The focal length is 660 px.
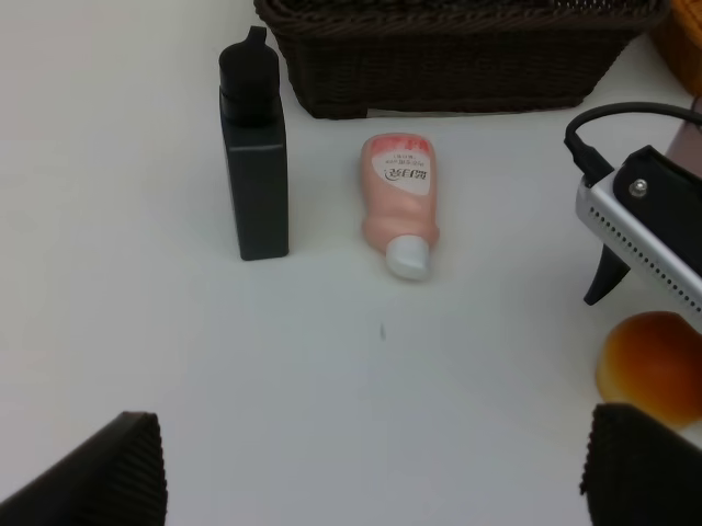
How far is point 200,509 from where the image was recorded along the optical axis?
353mm

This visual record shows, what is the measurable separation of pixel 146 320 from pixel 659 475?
1.193ft

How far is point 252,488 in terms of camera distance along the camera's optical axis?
361 millimetres

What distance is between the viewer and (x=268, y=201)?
0.399 meters

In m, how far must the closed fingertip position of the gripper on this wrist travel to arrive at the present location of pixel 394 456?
0.264

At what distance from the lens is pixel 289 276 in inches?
17.40

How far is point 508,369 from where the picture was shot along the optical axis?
413 millimetres

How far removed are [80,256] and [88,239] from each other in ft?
0.048

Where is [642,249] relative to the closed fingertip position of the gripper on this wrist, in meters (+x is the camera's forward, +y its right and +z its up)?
(0.165, 0.119, 0.038)

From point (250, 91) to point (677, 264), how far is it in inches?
8.86

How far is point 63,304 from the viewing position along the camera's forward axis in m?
0.418

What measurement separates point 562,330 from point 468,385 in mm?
77

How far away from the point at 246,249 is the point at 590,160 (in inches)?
8.74

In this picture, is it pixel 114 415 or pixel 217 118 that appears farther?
pixel 217 118

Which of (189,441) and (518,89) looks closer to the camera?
(189,441)

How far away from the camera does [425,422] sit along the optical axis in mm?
389

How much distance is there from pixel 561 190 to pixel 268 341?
25.1 centimetres

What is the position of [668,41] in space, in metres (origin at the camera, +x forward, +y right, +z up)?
(0.587, 0.272, 0.198)

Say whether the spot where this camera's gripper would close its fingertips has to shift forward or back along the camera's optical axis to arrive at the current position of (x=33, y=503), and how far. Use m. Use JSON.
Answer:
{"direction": "back", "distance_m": 0.035}

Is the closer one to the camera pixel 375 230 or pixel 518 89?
pixel 375 230

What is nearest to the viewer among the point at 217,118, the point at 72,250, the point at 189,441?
the point at 189,441

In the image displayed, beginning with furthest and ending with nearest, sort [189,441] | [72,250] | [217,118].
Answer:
[217,118] > [72,250] > [189,441]

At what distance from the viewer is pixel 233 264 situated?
1.457 feet

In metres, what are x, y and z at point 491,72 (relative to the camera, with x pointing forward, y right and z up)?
(0.503, 0.102, 0.147)

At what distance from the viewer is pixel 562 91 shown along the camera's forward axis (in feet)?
1.745

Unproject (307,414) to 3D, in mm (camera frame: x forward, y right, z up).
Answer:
(387, -29, -85)

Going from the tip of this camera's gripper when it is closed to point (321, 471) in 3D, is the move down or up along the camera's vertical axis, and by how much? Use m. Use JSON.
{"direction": "down", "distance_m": 0.082}
